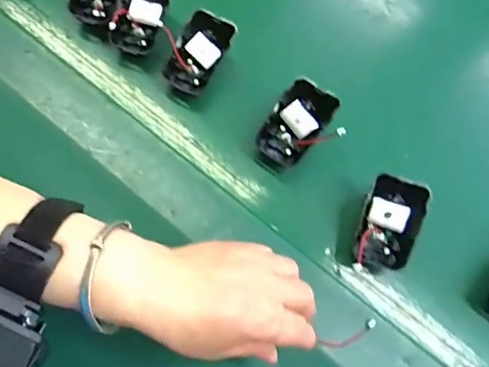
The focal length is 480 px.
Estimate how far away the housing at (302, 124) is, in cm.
40.4
